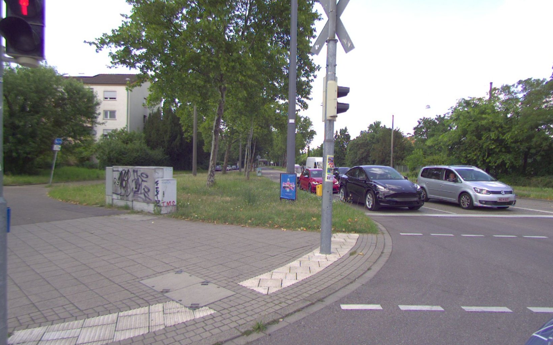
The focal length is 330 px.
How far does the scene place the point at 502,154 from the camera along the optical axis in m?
30.7

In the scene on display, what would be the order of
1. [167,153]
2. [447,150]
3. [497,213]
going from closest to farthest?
[497,213], [447,150], [167,153]

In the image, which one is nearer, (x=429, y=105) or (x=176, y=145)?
(x=429, y=105)

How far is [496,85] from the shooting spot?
33410 mm

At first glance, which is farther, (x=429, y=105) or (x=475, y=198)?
(x=429, y=105)

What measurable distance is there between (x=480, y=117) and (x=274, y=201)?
91.4 feet

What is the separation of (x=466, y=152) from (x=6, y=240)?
36197mm

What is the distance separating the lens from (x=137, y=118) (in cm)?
5160

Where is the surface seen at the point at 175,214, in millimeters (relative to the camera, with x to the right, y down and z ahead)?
(-2959, 1181, 9756)

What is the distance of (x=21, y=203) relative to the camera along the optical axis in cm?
1237

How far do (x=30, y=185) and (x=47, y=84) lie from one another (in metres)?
8.58

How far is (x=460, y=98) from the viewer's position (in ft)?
111

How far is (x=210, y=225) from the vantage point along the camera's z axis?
8436 millimetres

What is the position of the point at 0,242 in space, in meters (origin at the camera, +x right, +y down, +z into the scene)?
(-5.42, 1.33, 6.55)

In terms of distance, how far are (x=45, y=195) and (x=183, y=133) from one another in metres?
37.0

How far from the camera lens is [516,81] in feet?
110

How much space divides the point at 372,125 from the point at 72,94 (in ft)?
202

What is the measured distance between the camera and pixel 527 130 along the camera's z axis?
95.4ft

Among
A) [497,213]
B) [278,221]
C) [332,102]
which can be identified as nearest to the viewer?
[332,102]

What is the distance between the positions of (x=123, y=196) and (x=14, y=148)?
59.9 ft

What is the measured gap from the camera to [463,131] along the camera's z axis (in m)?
32.2

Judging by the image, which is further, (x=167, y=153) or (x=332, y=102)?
(x=167, y=153)

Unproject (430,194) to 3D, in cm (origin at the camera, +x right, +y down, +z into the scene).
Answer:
(678, 92, 1466)
